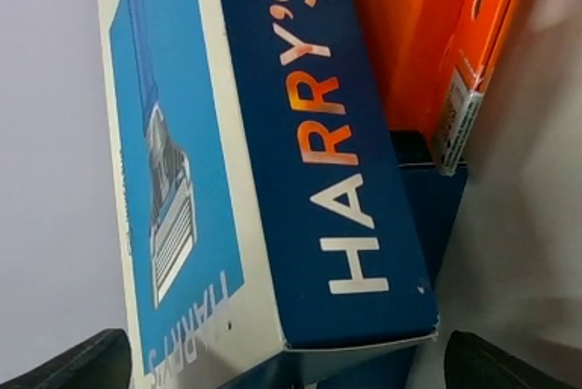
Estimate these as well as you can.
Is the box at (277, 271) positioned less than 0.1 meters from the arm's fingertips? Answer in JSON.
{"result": true}
